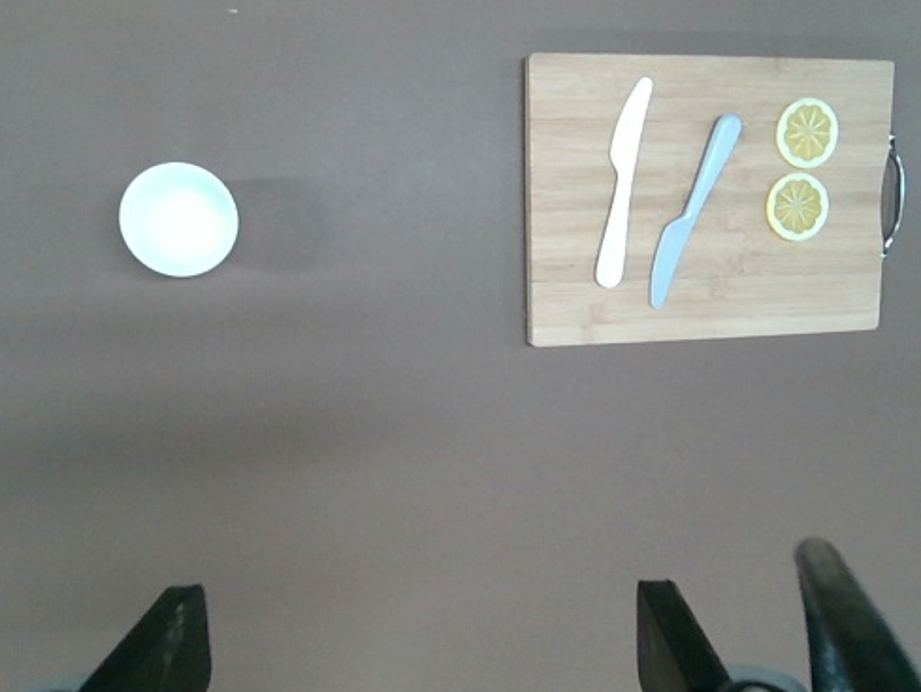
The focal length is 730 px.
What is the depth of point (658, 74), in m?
0.610
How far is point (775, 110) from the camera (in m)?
0.631
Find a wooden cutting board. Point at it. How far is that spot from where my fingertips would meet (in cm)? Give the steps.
Where the fingertips would meet: at (421, 592), depth ≈ 16.4 cm
Wooden cutting board: at (748, 281), depth ≈ 65.1 cm
Ahead = object depth - fingertip depth = 65.1 - 16.4 = 48.7 cm
Right of the fingertips ≈ 26.0 cm
Down from the fingertips ≈ -10.0 cm
Distance = sqrt(ahead^2 + right^2 + down^2) = sqrt(48.7^2 + 26.0^2 + (-10.0)^2) = 56.1 cm
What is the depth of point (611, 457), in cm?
65.8
